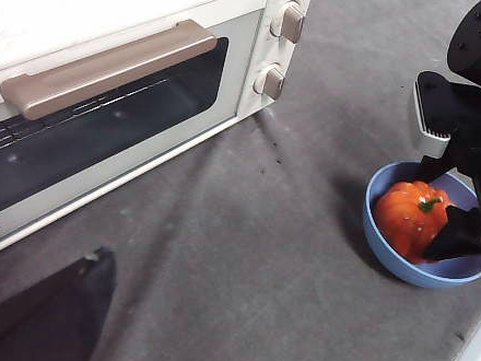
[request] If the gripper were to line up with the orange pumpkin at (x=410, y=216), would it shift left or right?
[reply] Right
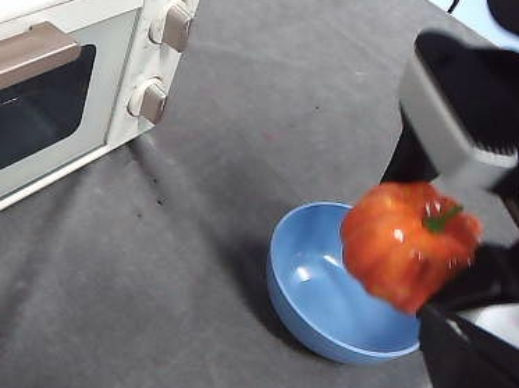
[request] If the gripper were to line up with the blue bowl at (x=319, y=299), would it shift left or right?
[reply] Right
